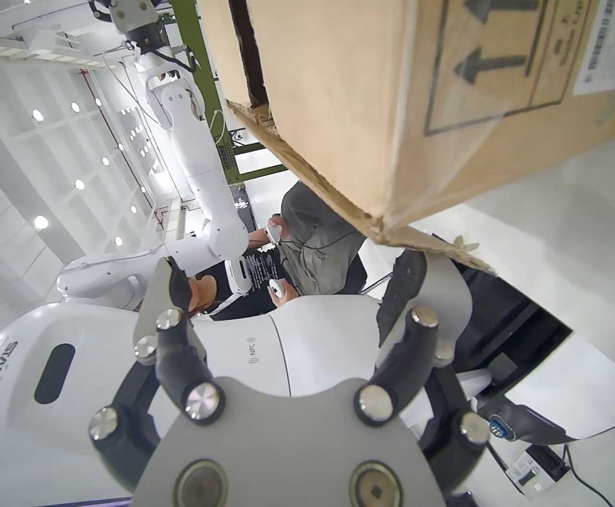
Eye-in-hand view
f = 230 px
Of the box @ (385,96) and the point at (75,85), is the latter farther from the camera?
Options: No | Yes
Yes
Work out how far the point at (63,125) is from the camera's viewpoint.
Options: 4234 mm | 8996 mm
4234 mm
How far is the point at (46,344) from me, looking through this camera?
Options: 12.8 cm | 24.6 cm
24.6 cm
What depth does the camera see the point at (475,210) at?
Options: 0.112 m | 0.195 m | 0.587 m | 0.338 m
0.195 m
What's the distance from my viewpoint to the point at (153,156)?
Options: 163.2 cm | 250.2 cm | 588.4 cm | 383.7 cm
588.4 cm
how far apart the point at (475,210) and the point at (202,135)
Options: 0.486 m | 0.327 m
0.486 m
